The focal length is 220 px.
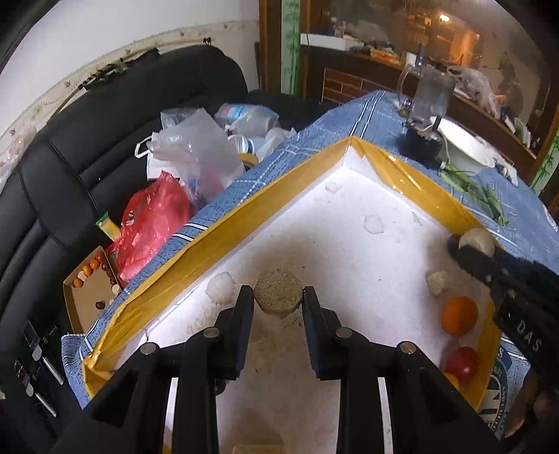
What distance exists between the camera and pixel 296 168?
0.550 feet

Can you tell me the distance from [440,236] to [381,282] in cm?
10.4

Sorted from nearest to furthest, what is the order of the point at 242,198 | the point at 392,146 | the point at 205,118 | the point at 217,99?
the point at 242,198 → the point at 392,146 → the point at 205,118 → the point at 217,99

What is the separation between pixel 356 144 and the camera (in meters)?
0.210

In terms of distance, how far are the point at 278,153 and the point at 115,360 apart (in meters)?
0.263

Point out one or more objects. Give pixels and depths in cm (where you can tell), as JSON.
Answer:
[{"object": "small pale chunk", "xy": [437, 281], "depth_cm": 14.8}, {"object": "white foam tray", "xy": [349, 224], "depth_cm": 19.1}, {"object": "black sofa", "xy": [87, 157]}, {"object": "red bag", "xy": [154, 217], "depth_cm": 41.9}]

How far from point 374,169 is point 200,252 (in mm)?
197

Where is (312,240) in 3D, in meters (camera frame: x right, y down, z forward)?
(0.029, 0.004, 0.179)

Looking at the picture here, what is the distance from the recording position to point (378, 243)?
0.591 ft

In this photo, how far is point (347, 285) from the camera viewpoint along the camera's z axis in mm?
158

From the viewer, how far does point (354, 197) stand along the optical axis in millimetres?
210

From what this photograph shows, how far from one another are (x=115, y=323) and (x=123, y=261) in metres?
0.397

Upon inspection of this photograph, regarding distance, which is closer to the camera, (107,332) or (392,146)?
(107,332)

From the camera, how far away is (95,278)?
467mm

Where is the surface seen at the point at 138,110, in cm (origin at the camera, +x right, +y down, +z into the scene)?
(-49.5, -44.9, 55.1)

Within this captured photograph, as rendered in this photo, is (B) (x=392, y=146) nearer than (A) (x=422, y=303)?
No

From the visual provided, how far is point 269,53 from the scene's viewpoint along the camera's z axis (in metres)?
0.875

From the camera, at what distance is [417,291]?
6.07 inches
